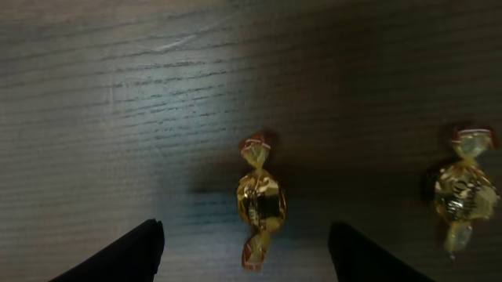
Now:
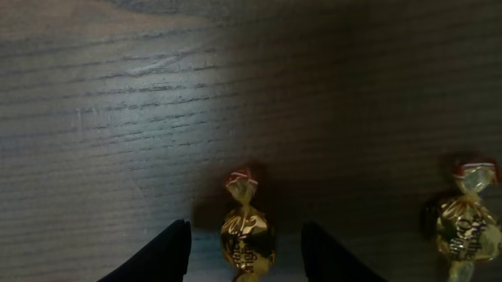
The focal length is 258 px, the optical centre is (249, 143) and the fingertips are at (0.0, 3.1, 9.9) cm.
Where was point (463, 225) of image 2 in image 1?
[460, 186]
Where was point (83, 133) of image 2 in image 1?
[114, 106]
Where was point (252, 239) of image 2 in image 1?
[265, 198]
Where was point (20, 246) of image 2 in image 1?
[59, 207]
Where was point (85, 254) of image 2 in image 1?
[114, 216]
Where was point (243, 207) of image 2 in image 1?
[257, 171]
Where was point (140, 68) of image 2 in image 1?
[164, 46]
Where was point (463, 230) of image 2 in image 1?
[459, 191]
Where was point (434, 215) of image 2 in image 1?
[433, 179]
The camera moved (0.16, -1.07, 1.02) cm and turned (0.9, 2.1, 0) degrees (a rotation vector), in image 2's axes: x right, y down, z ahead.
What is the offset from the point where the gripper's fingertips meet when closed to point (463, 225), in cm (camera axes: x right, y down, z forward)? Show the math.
In image 1: (460, 186)
Lens distortion: small
Corrected for the turn = (460, 186) rotated by (-0.9, -2.1, 0) degrees = (445, 189)
Shift in y = 189 - 225 = -36 px
Pixels from centre = 189 - 143 = 46 px
Depth = (focal length * move down - pixels from centre * move ahead) / shift = (258 * (-1.07) - 46 * 1.02) / (-36) = (-276.06 - 46.92) / (-36) = -322.98 / (-36) = 9.0 cm
Right of the camera = (x - centre x) * depth / focal length = (463 - 249) * 9.0 / 258 = 7.5 cm
Down from the camera = (y - centre y) * depth / focal length = (225 - 143) * 9.0 / 258 = 2.9 cm
Offset = (right, down, depth) - fingertips = (7.5, 2.9, 9.0) - (0.0, 3.1, 9.9) = (7.5, -0.2, -0.9) cm
Would the fingertips close on that exact spot? no
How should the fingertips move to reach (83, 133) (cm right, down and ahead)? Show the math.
In image 1: (114, 106)
Lens distortion: small
Corrected for the turn = (114, 106) rotated by (-0.9, -2.1, 0) degrees = (102, 109)
Shift in y = 109 - 133 = -24 px
Pixels from centre = 109 - 143 = -34 px
Depth = (focal length * move down - pixels from centre * move ahead) / shift = (258 * (-1.07) - (-34) * 1.02) / (-24) = (-276.06 - (-34.68)) / (-24) = -241.38 / (-24) = 10.1 cm
Right of the camera = (x - centre x) * depth / focal length = (83 - 249) * 10.1 / 258 = -6.5 cm
Down from the camera = (y - centre y) * depth / focal length = (133 - 143) * 10.1 / 258 = -0.4 cm
Offset = (right, down, depth) - fingertips = (-6.5, -0.4, 10.1) - (0.0, 3.1, 9.9) = (-6.5, -3.5, 0.2) cm
Would the fingertips close on that exact spot? no
